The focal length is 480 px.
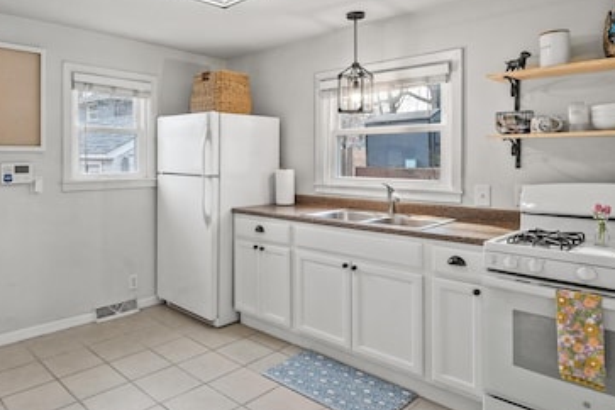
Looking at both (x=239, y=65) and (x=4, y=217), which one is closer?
(x=4, y=217)

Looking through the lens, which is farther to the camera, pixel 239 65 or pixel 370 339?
pixel 239 65

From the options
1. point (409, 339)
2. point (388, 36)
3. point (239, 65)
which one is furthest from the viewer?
point (239, 65)

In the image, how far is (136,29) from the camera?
3519 mm

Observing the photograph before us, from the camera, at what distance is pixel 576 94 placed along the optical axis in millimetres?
2898

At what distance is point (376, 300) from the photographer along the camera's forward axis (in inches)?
119

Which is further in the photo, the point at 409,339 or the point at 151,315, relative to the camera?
the point at 151,315

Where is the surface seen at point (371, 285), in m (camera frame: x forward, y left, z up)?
(3.04, -0.36, -0.47)

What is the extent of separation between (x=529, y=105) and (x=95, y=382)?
3.06 meters

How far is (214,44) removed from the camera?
4085 mm

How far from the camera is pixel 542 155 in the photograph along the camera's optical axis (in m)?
3.02

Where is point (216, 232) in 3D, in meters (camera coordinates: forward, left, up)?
(3.71, 0.73, -0.21)

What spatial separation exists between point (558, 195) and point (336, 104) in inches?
68.0

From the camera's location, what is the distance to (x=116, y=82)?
3.73 meters

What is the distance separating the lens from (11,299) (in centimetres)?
322

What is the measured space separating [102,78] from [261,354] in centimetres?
245

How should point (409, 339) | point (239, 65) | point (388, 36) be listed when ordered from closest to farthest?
1. point (409, 339)
2. point (388, 36)
3. point (239, 65)

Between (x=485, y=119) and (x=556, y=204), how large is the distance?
2.27 feet

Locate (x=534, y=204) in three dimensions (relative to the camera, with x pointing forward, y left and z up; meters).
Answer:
(2.93, -1.23, 0.02)

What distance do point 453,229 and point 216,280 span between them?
1774 mm

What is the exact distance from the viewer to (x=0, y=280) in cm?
315

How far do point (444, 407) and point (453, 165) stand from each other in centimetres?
149

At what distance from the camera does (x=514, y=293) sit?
2374 millimetres
